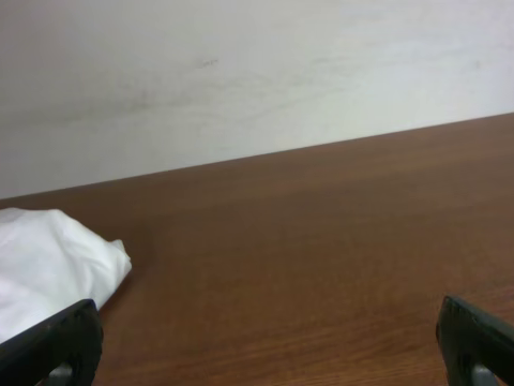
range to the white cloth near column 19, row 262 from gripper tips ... 0.313 meters
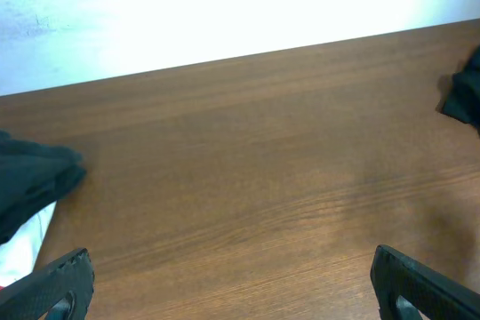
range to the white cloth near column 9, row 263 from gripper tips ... 0.402 meters
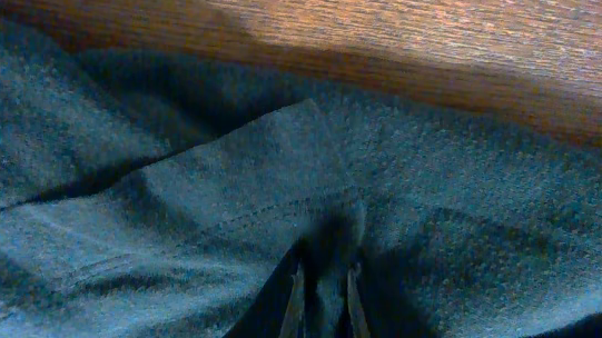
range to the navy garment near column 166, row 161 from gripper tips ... 0.049 meters
